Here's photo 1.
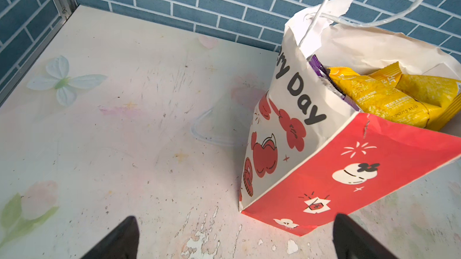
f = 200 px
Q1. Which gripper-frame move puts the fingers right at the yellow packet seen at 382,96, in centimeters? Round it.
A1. 16 cm right; 0 cm up; 14 cm forward

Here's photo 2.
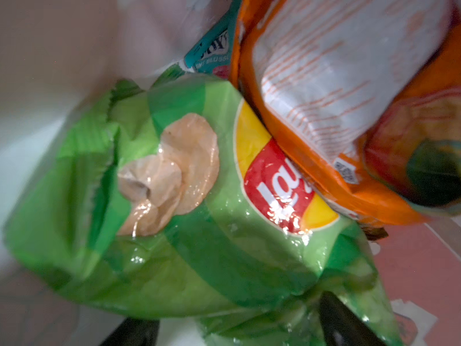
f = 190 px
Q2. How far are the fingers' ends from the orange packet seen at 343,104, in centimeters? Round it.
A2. Approx. 9 cm

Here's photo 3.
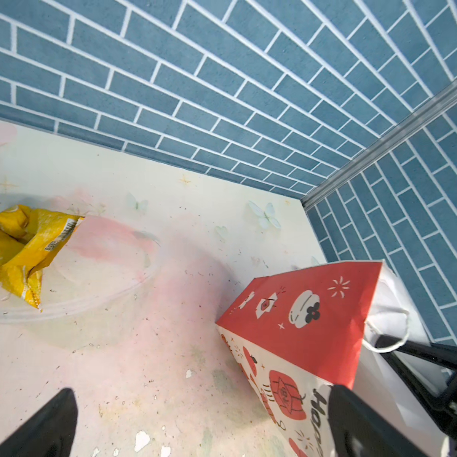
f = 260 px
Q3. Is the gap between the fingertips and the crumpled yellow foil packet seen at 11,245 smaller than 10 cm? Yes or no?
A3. No

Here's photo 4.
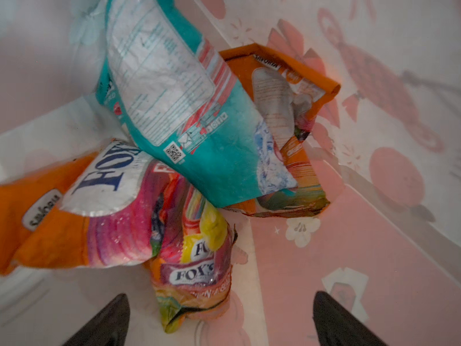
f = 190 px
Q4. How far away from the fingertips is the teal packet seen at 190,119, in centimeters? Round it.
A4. Approx. 9 cm

